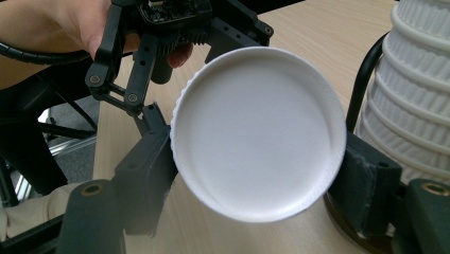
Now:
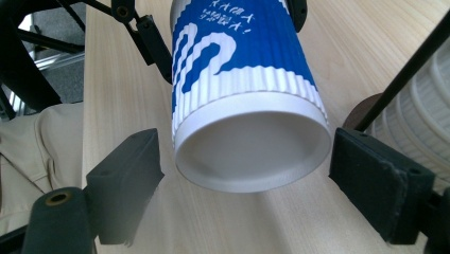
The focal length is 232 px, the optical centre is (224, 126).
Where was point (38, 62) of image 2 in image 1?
[51, 149]
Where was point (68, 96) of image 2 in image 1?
[73, 180]
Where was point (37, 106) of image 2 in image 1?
[44, 190]
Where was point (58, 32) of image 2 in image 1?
[71, 121]
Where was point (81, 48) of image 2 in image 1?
[90, 133]
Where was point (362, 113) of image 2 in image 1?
hidden
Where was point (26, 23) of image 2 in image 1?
[43, 117]
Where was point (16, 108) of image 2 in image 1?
[20, 196]
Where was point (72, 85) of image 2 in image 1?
[78, 168]
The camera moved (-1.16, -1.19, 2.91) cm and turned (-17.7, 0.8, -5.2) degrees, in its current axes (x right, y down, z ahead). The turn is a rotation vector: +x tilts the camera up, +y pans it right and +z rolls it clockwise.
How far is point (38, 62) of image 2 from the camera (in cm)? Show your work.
Same point in image 1: (51, 149)
Lens distortion: small
Without the rotation = (51, 149) rotated by (17.7, -0.8, 5.2) degrees = (43, 60)
Parallax in x = 43 - 38 = 5 px, too small to triangulate
Estimated depth ≈ 127.1 cm
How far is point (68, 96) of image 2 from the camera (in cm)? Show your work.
Same point in image 1: (73, 180)
Lens distortion: small
Without the rotation = (73, 180) rotated by (17.7, -0.8, 5.2) degrees = (70, 94)
Parallax in x = 70 - 68 = 2 px, too small to triangulate
Estimated depth ≈ 114.3 cm
